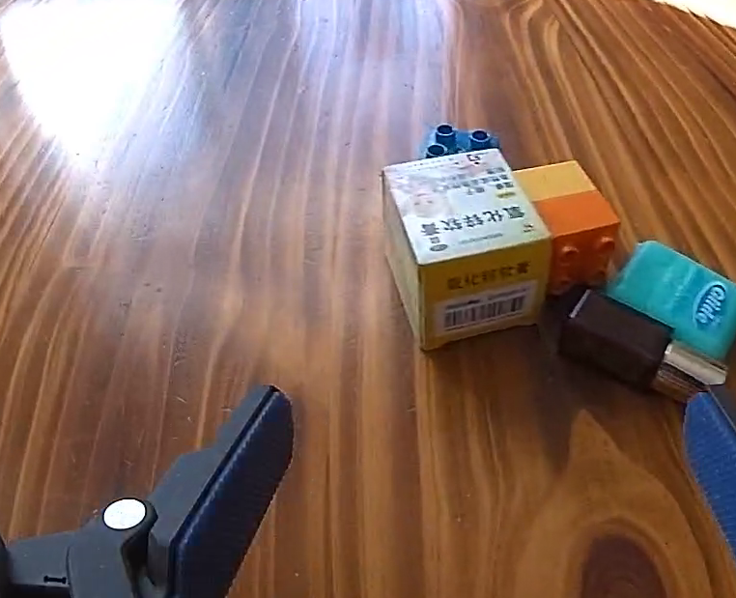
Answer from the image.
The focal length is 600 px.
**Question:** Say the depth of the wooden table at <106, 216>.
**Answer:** 26.7 cm from the camera.

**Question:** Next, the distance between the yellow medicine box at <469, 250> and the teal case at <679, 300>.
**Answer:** Close to 8.2 cm.

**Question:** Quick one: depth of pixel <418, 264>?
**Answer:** About 17.6 cm.

